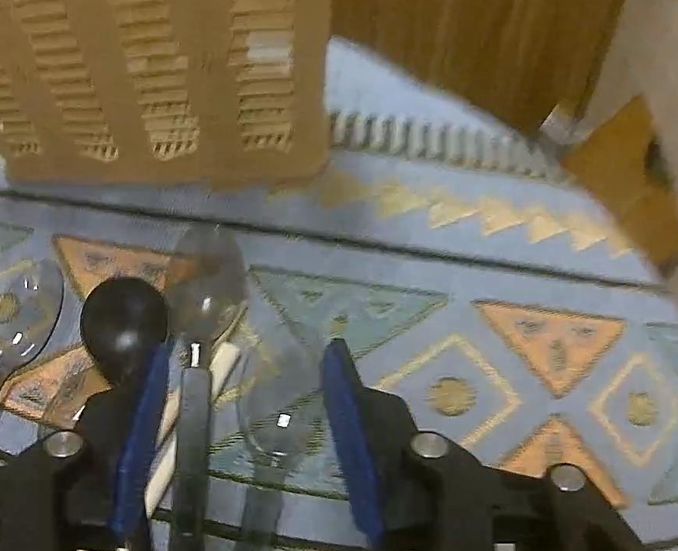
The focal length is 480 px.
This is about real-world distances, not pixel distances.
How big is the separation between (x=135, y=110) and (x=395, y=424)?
0.563 feet

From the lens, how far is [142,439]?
0.083 metres

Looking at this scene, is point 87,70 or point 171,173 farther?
point 171,173

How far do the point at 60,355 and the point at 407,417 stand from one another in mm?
157

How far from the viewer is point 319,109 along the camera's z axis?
0.678ft

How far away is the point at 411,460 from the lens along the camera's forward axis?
81 millimetres

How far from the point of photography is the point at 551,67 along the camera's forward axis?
35.62 inches

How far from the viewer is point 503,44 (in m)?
0.892

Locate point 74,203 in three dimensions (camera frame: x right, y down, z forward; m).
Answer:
(-0.136, -0.036, 0.219)

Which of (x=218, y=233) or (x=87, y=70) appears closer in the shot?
(x=87, y=70)

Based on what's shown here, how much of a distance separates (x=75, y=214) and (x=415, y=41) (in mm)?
910

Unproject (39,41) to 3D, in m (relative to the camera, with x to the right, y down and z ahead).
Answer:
(-0.117, -0.094, 0.147)

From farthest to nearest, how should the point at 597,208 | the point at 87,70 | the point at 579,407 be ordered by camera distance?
1. the point at 597,208
2. the point at 579,407
3. the point at 87,70

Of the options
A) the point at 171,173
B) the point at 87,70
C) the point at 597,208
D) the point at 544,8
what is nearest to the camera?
the point at 87,70

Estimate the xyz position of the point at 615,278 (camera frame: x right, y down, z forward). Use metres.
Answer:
(0.149, 0.004, 0.225)

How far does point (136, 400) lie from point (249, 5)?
13.9cm

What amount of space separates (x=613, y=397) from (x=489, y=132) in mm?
164

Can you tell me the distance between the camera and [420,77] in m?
1.015

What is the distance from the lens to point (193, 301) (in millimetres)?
189

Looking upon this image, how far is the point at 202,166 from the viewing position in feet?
0.728

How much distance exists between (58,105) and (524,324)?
0.235 m

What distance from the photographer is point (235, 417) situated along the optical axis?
17.7cm

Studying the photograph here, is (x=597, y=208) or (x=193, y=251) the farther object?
(x=597, y=208)
